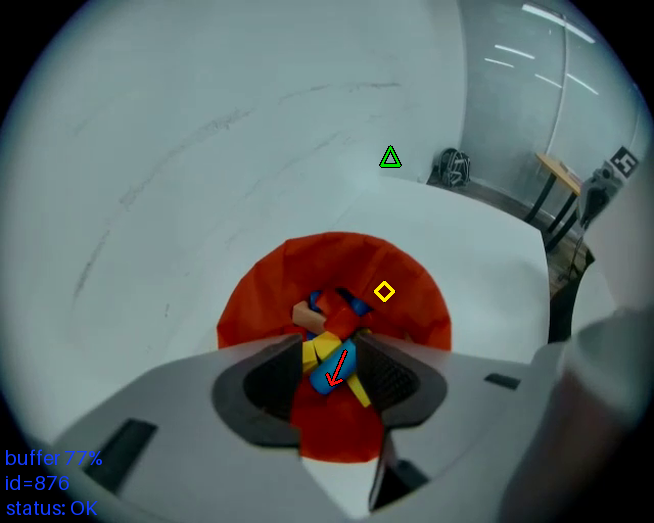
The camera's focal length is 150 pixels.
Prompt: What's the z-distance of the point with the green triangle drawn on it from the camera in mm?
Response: 523 millimetres

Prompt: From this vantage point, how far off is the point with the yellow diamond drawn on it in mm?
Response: 134 millimetres

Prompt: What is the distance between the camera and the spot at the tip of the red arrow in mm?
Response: 128 millimetres

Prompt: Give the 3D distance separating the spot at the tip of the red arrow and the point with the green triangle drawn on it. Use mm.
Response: 717 millimetres

